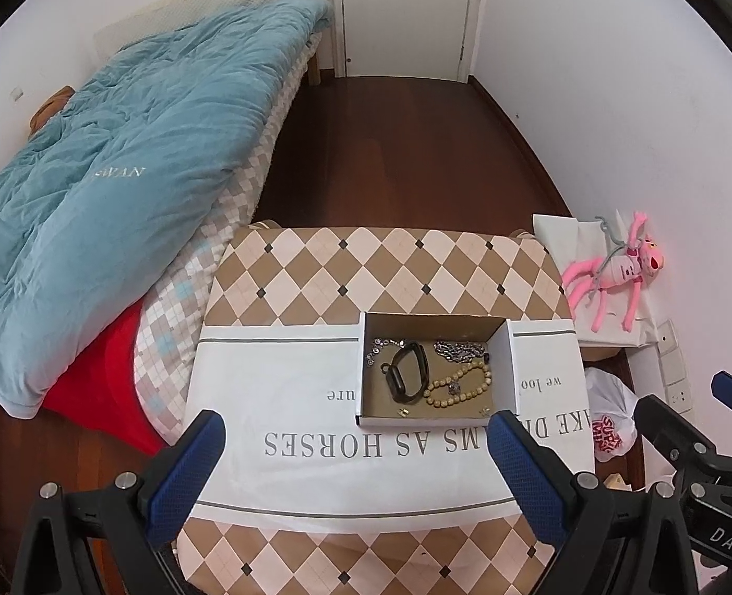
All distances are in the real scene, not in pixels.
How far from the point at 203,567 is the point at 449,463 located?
13.73 inches

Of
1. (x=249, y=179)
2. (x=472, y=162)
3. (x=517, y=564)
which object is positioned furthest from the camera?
(x=472, y=162)

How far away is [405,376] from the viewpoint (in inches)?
15.66

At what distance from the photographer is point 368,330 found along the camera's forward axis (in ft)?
1.300

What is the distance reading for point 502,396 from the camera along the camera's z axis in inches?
13.84

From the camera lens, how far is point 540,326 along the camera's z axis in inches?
17.22

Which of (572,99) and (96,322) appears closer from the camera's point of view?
(96,322)

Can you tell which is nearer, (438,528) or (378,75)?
(438,528)

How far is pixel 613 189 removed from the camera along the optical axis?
2.638 ft

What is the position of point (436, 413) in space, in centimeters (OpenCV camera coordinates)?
(9.0, 14.3, 37.4)

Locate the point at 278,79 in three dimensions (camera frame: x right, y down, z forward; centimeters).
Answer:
(-23.5, -62.0, 72.5)

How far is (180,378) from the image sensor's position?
0.387m

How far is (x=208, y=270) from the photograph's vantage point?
48.2 cm

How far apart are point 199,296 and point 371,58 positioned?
6.871 feet

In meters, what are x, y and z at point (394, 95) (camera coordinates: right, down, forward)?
(0.185, -1.258, 1.700)

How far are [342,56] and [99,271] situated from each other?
211.8 centimetres

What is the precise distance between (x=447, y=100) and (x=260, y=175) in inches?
63.07

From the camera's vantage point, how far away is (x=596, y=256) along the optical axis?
81.0cm

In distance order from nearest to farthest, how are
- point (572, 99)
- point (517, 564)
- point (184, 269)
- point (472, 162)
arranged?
point (517, 564) < point (184, 269) < point (572, 99) < point (472, 162)

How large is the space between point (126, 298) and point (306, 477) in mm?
346

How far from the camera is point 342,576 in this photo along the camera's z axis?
0.268 metres

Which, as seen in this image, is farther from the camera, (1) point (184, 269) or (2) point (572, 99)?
(2) point (572, 99)

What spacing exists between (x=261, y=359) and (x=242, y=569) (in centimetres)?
28.6
